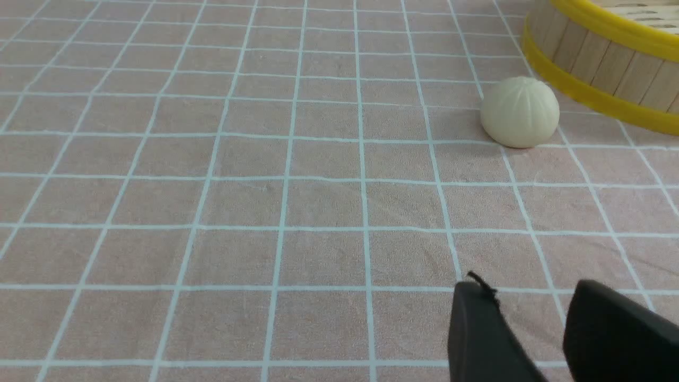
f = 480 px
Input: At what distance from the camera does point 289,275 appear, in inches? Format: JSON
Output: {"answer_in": 9.7}
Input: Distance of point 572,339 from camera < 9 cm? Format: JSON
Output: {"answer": false}
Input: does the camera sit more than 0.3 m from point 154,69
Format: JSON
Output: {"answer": true}
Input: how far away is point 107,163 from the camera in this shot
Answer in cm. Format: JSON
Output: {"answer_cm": 29.8}
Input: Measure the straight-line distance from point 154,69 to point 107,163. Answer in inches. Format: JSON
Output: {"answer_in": 4.3}
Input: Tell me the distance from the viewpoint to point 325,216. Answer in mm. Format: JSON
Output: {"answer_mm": 275}
